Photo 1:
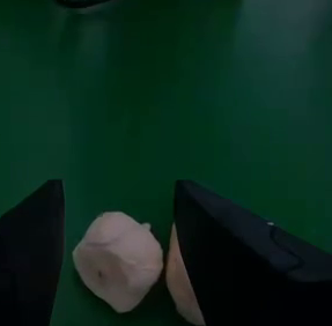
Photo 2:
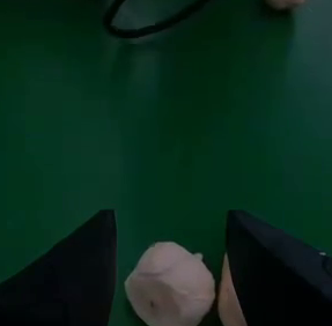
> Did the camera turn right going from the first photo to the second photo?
No
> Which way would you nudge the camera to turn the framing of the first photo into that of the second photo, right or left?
Left
